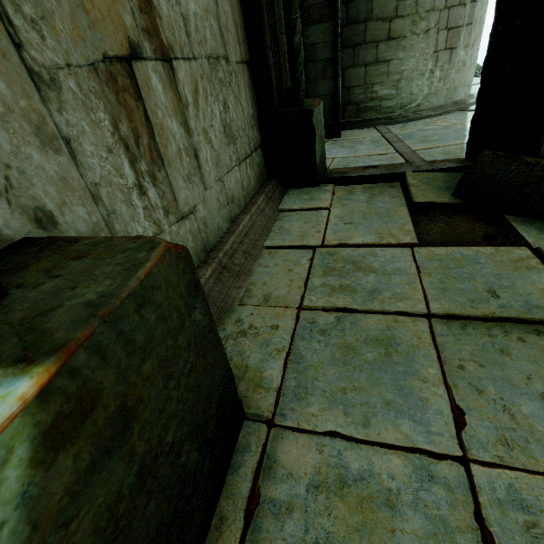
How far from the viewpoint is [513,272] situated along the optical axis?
6.36 ft

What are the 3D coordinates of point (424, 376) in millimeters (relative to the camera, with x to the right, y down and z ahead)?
(767, 526, 1456)

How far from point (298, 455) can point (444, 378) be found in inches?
31.7

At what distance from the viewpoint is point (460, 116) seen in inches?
254

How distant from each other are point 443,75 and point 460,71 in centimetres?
58

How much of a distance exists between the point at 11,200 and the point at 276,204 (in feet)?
8.81

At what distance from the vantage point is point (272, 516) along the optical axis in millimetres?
1110

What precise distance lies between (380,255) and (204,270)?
55.6 inches

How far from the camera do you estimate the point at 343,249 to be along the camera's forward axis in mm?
2500

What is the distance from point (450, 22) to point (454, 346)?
788 centimetres

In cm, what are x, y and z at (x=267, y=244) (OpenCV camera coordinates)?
(-5, -27, 277)

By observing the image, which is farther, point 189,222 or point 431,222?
point 431,222

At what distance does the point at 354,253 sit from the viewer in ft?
7.94

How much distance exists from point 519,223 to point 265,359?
8.21ft

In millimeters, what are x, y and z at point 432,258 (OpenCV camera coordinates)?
(1232, -108, 2205)

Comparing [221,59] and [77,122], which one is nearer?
[77,122]

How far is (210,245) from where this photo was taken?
244 cm

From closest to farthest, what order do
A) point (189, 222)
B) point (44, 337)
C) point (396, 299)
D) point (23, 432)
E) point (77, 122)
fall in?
1. point (23, 432)
2. point (44, 337)
3. point (77, 122)
4. point (396, 299)
5. point (189, 222)

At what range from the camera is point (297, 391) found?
1.49 m

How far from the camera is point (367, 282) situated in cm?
209

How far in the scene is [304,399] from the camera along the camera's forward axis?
57.4 inches

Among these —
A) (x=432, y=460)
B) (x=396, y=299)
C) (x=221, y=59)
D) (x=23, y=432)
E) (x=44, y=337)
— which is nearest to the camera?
(x=23, y=432)

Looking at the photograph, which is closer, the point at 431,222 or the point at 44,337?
the point at 44,337
